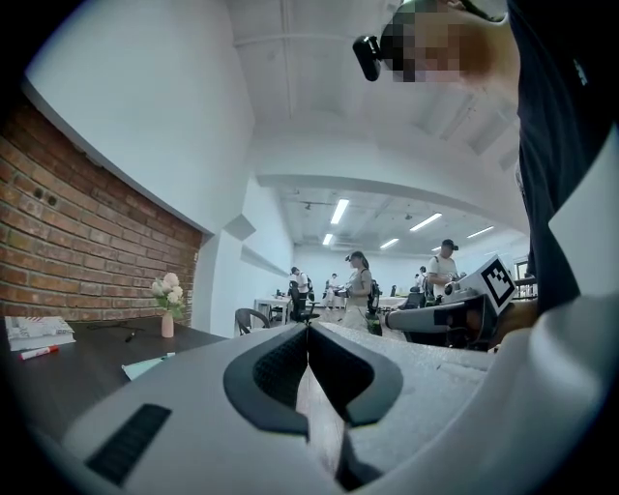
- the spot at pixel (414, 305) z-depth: 310.7 centimeters
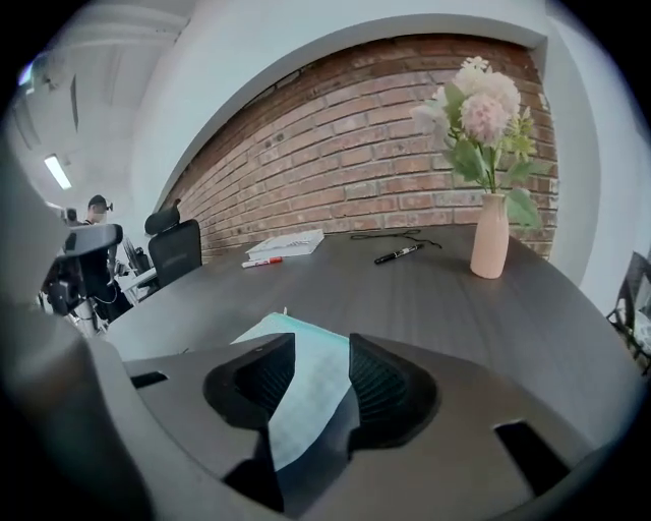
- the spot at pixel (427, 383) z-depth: 4.3 centimeters
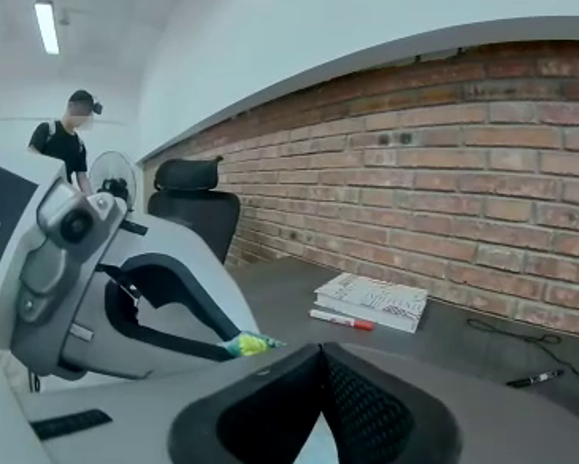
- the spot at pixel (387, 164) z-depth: 65.0 centimeters
